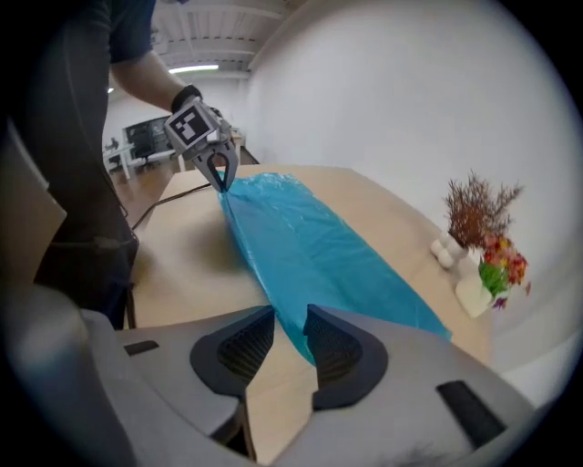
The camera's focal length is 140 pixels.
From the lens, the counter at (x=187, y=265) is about 7.4 in away.
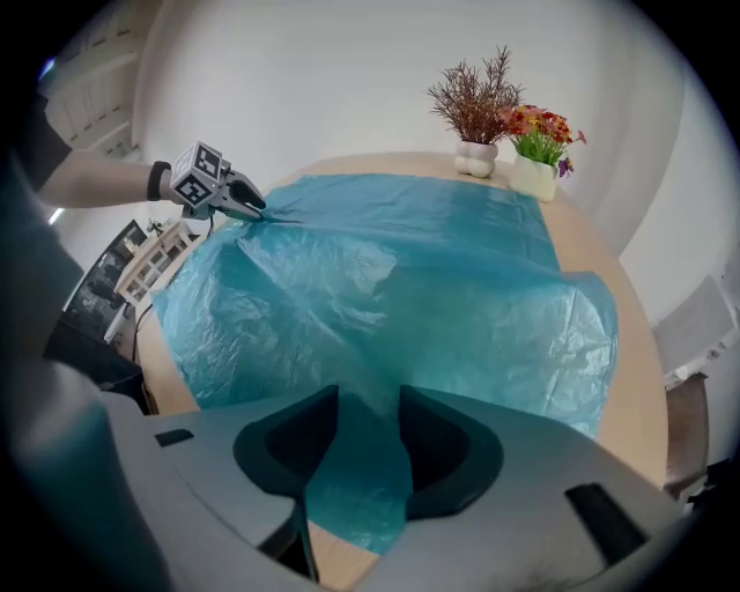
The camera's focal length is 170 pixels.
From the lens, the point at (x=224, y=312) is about 7.1 in away.
